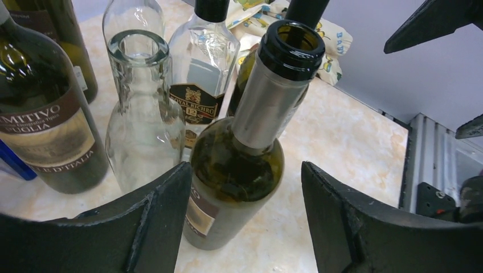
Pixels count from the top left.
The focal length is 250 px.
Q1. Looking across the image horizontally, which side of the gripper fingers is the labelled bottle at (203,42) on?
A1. left

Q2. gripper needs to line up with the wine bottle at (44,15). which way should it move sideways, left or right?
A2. left

